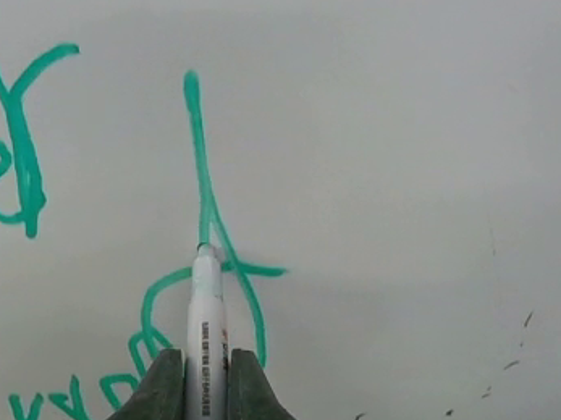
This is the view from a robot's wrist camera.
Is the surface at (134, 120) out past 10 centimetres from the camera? yes
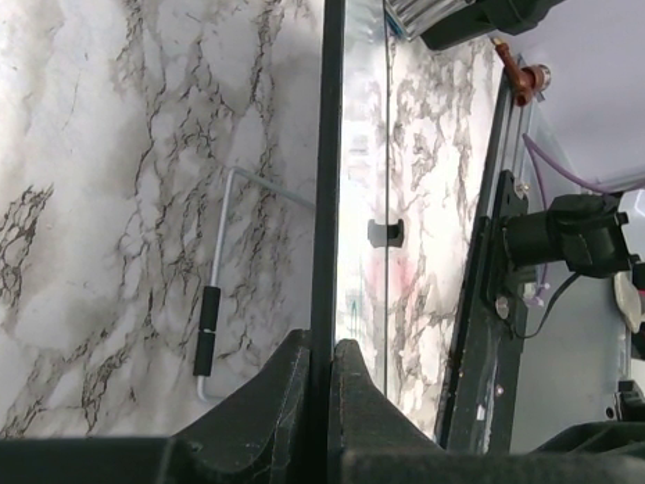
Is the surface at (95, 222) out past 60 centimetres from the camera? no
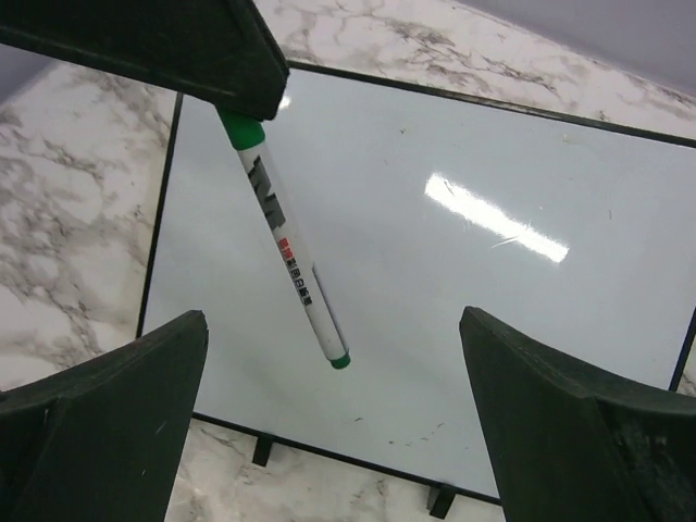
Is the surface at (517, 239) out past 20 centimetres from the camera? yes
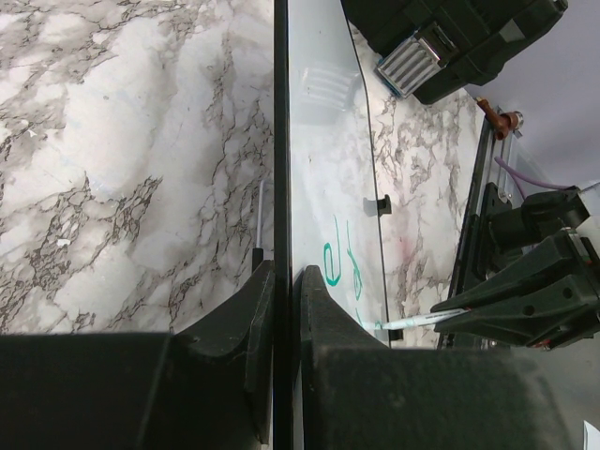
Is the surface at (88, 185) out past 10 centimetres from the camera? yes
